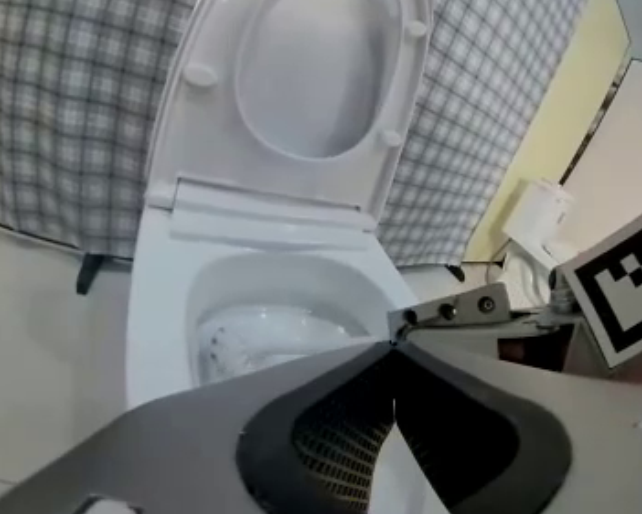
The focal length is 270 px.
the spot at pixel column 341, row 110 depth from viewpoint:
42.2 centimeters.
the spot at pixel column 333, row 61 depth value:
37.0 centimeters.
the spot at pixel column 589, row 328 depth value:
10.5 centimeters.
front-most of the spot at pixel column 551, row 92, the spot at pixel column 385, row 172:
The spot at pixel column 385, row 172.
